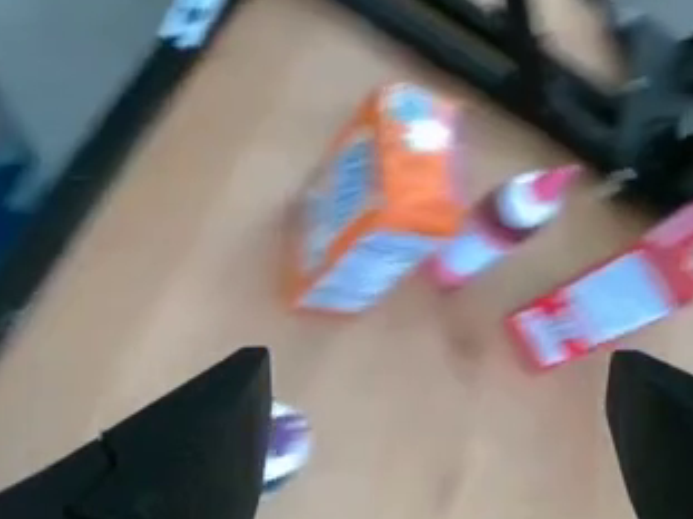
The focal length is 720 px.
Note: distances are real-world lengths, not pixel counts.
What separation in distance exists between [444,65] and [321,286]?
0.239 m

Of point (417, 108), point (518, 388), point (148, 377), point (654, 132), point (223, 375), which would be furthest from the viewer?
point (654, 132)

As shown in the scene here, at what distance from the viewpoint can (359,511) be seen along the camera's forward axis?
372 mm

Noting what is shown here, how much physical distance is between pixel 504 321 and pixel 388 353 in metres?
0.090

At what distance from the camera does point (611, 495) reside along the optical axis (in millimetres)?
441

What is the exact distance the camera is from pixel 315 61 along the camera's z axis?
493mm

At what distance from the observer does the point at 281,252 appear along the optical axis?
41.8 cm

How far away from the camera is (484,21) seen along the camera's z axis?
55.2 centimetres

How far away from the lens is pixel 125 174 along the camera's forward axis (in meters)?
0.401

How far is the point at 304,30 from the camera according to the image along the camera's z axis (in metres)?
0.501

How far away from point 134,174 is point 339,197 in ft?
0.403

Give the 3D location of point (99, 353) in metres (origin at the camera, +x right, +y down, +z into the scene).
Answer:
(-0.118, 0.045, 0.354)

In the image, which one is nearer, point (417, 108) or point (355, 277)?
point (417, 108)

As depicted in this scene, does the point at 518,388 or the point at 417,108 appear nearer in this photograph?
the point at 417,108

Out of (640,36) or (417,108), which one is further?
(640,36)

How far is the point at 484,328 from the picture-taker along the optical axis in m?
0.455

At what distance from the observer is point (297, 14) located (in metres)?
0.504

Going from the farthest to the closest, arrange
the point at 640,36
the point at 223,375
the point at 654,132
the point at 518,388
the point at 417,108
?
the point at 640,36
the point at 654,132
the point at 518,388
the point at 417,108
the point at 223,375

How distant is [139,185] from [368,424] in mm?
180

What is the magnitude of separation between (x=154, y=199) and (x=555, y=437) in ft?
0.910

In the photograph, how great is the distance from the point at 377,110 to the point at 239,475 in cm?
26.5

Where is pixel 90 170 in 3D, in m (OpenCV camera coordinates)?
(-0.135, -0.047, 0.389)

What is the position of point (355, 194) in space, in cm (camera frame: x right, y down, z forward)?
(0.5, -3.0, 33.9)
